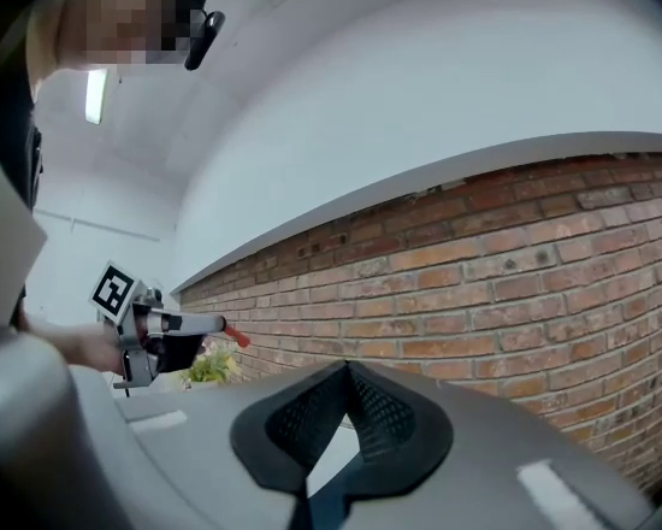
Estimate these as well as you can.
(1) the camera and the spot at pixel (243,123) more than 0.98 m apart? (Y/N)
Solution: Y.
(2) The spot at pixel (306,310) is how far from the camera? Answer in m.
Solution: Approximately 0.648 m.
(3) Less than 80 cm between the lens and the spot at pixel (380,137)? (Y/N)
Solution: Y.
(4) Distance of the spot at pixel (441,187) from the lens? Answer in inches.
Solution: Approximately 17.1 in.
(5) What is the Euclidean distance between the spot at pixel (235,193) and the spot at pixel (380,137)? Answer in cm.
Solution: Approximately 82.4 cm.
